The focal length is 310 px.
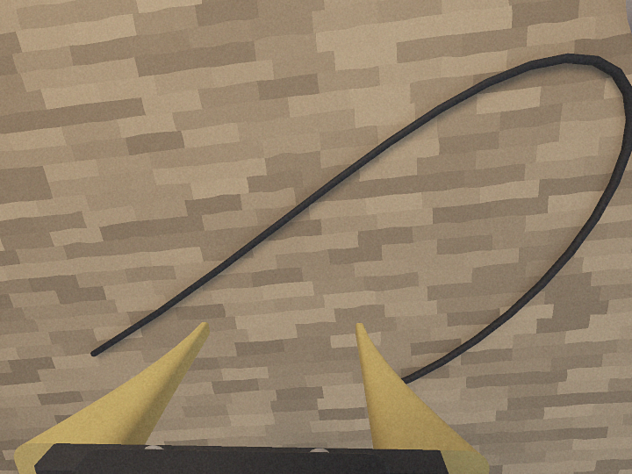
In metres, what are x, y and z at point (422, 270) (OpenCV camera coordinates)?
(0.071, 0.022, 0.206)

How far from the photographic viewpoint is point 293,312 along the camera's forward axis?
217 mm

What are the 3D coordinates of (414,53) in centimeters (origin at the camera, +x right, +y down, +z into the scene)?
(5.5, -10.2, 17.3)

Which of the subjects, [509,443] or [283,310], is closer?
[283,310]

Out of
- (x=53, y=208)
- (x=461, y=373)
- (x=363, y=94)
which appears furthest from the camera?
(x=461, y=373)

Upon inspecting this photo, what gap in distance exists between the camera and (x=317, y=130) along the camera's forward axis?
18.5 cm

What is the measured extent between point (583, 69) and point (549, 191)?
2.67 inches

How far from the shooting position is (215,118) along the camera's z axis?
0.19 metres

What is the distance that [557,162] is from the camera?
0.18m

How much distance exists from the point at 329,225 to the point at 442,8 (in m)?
0.13

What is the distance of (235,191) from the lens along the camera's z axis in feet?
0.65

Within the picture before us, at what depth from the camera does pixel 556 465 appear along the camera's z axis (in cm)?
24.3

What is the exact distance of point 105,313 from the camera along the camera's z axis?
222mm

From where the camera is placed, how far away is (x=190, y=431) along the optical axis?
247 mm

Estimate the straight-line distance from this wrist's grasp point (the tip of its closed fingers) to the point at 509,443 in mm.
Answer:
233

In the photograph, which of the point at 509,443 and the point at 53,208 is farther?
the point at 509,443

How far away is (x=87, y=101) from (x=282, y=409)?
9.73 inches

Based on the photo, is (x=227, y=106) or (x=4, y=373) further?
(x=4, y=373)

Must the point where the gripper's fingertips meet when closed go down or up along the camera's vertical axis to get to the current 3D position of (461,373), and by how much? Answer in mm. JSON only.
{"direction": "down", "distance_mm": 61}

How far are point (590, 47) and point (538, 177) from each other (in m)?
0.07

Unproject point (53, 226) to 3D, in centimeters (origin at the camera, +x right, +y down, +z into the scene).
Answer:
(-17.5, -0.7, 20.7)

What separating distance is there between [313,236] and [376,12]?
0.13m

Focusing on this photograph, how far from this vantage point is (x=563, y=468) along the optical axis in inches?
9.58

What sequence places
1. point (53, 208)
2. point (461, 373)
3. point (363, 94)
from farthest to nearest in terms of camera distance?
point (461, 373), point (53, 208), point (363, 94)

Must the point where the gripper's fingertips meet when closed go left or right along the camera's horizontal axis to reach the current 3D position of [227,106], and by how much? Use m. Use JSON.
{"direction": "left", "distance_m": 0.038}

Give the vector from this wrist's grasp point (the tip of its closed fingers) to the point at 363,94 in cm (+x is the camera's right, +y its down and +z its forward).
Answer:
(4.2, -12.1, 5.1)

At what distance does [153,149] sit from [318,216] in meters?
0.11
